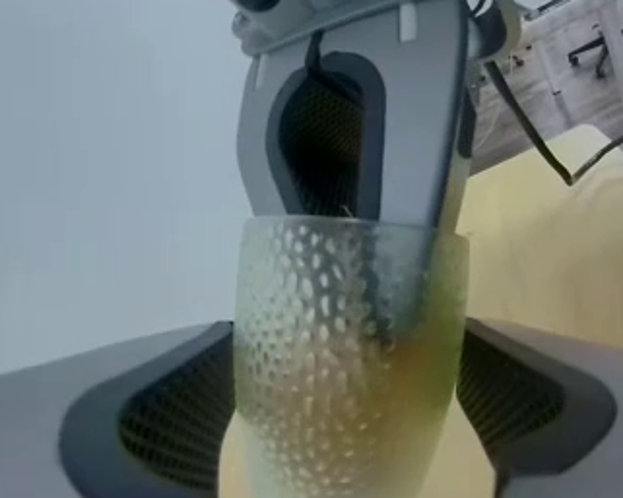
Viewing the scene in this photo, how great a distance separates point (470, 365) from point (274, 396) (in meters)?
0.06

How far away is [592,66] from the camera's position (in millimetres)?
1151

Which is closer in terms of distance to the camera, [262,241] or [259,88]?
[262,241]

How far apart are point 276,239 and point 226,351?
4.0cm

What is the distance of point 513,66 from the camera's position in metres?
1.83

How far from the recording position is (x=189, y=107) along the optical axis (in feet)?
1.77

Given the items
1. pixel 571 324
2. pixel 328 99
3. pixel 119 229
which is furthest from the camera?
pixel 119 229

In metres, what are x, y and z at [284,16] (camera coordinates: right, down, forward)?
(-0.012, -0.081, 0.082)

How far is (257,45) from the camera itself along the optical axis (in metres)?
0.10

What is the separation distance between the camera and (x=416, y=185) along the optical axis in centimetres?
7.0

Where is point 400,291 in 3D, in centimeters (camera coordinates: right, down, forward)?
(2.0, 1.0, 6.4)

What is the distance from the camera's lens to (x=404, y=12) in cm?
6.3

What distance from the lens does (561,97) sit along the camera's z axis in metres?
1.27

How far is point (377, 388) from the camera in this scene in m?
0.07

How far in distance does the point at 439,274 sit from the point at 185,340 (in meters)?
0.07

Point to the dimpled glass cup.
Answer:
[346,363]

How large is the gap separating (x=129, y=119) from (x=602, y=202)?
706 mm

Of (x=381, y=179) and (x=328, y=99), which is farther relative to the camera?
(x=328, y=99)
